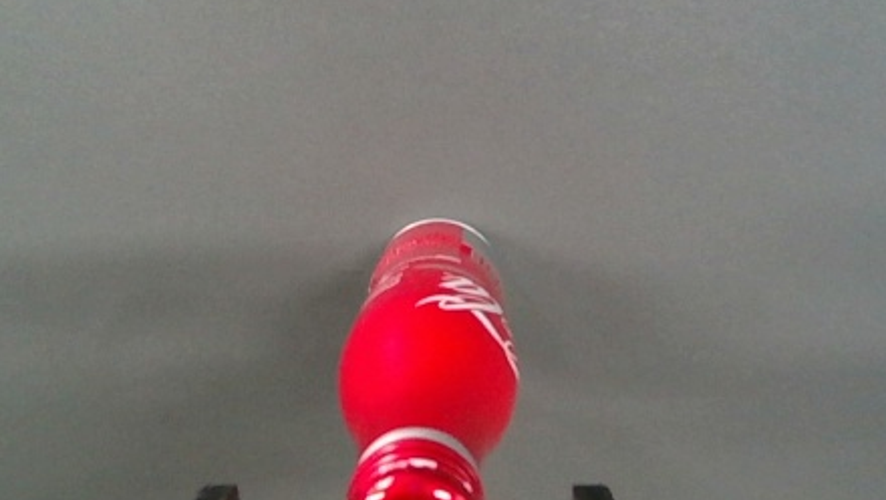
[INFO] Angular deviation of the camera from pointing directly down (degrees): 14 degrees
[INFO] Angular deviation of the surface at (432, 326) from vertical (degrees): 23 degrees
